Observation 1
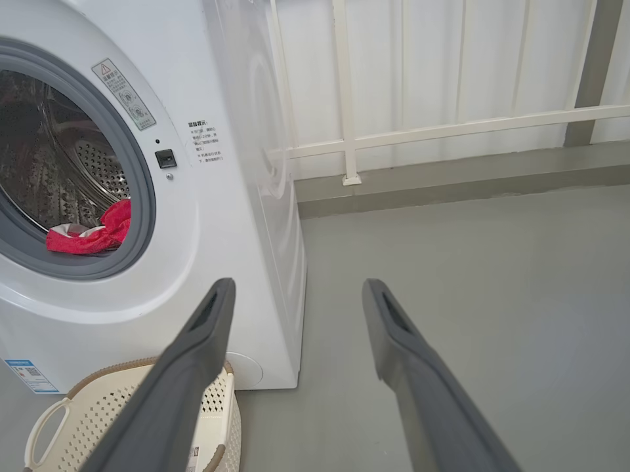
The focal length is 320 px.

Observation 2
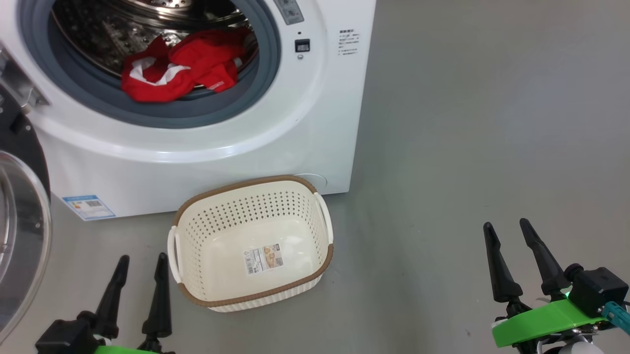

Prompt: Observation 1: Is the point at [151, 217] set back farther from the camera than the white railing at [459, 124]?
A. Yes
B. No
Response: B

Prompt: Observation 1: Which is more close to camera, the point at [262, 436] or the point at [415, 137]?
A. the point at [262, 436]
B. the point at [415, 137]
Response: A

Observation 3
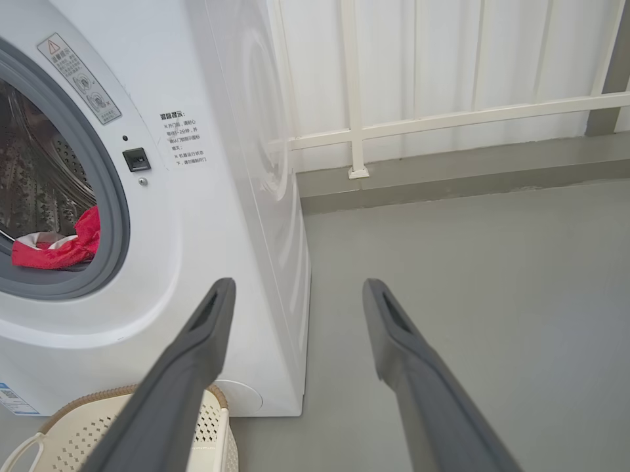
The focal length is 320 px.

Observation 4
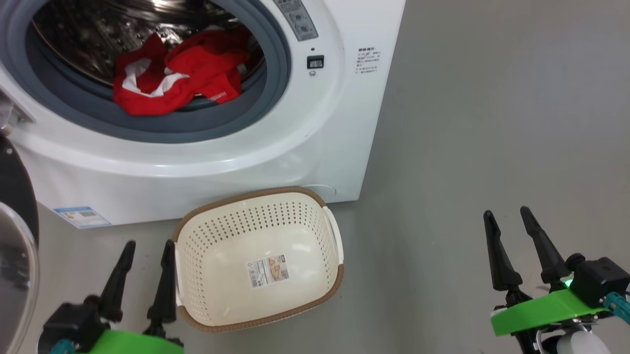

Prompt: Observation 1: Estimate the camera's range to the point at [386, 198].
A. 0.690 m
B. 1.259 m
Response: B

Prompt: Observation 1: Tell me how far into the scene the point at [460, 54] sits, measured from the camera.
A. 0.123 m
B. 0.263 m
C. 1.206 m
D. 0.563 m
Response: C

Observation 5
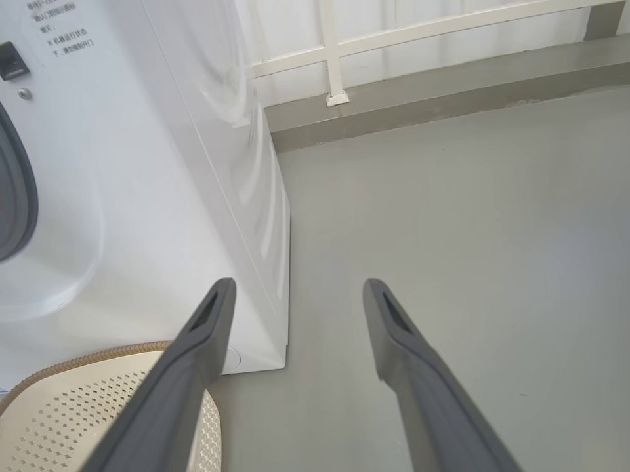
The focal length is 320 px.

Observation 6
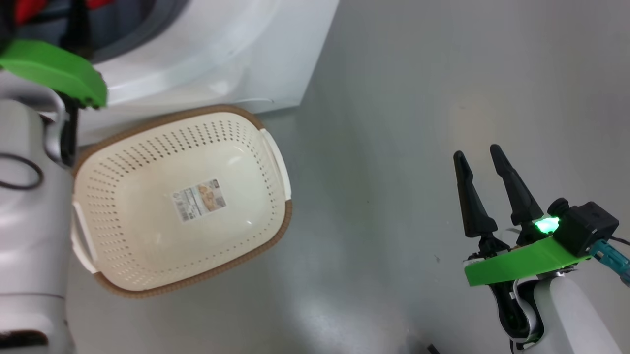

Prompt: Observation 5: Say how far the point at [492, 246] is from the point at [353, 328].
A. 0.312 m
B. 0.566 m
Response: A

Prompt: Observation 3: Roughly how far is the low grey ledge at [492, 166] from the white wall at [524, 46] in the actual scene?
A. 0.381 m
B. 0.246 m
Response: A

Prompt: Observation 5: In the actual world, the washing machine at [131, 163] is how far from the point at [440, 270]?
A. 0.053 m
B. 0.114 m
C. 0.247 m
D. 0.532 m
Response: D

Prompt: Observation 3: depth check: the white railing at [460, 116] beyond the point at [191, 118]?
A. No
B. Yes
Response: B

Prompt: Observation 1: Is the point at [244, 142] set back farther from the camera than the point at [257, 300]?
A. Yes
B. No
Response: B

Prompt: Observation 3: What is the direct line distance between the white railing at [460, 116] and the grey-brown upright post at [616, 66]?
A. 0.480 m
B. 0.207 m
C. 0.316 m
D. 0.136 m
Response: A

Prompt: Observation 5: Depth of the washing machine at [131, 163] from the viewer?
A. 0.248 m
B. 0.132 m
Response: A

